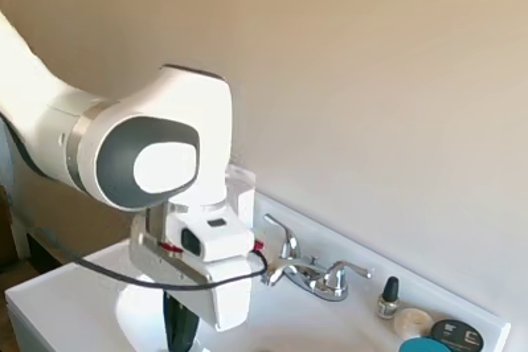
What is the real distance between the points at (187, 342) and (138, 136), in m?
0.29
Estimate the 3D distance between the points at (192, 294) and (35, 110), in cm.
24.2
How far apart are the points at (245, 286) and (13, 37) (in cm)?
31.4
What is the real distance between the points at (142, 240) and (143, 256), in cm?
2.0
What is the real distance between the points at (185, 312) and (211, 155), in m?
0.19
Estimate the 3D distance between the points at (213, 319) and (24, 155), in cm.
25.2
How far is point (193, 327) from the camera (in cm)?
63.2
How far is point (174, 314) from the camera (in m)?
0.63
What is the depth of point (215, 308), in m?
0.53
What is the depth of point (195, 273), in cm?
56.1
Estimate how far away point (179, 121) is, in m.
0.48
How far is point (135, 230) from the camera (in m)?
0.65
